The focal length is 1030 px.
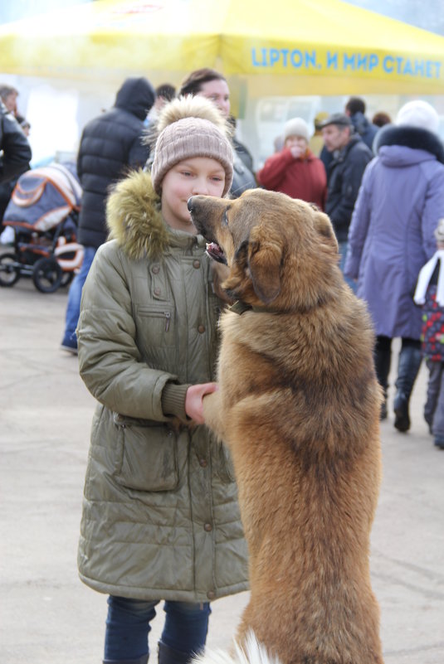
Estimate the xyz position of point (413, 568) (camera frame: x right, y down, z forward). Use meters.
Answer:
(0.91, 1.13, 4.89)

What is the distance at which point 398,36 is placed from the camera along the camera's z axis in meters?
11.7

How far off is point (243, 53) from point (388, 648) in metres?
7.87

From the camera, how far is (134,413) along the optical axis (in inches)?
110

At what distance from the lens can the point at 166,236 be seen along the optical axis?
2.88m

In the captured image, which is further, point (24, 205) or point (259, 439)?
point (24, 205)

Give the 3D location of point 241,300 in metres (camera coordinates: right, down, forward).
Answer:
(0.05, -0.08, 2.68)

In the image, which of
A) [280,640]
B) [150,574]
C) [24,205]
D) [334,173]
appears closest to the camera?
[280,640]

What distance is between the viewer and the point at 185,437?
2906 mm

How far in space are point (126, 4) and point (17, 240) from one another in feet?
10.2

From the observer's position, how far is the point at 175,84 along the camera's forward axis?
12.3 m

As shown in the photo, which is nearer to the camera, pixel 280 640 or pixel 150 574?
pixel 280 640

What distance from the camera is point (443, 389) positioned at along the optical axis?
7.05m

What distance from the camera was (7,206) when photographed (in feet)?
40.9

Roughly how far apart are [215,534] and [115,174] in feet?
19.3

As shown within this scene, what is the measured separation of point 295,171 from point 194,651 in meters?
6.95

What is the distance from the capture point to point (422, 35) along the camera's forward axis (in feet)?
39.3

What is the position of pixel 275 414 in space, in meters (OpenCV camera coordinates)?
(0.13, 0.20, 2.49)

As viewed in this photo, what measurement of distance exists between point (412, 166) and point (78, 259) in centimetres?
588

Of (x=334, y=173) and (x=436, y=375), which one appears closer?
(x=436, y=375)

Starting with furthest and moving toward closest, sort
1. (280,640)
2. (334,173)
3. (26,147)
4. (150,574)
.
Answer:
(334,173)
(26,147)
(150,574)
(280,640)

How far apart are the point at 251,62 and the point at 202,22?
746mm

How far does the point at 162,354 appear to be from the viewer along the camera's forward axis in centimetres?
290
